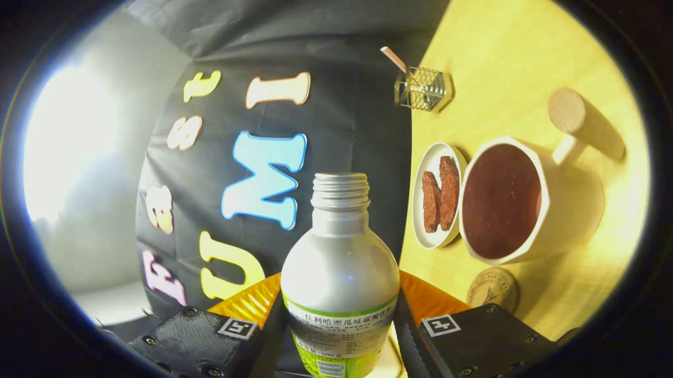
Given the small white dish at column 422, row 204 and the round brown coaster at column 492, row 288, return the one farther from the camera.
The small white dish, it's more distant.
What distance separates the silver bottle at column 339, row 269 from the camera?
Around 90 millimetres.
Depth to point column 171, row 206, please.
I'd say 730 millimetres.
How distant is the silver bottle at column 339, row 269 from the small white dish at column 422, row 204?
I'd say 306 millimetres.
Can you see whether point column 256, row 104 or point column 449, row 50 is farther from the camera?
Point column 256, row 104, by depth.
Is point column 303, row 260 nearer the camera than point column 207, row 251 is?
yes
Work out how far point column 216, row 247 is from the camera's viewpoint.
Close to 666 millimetres.
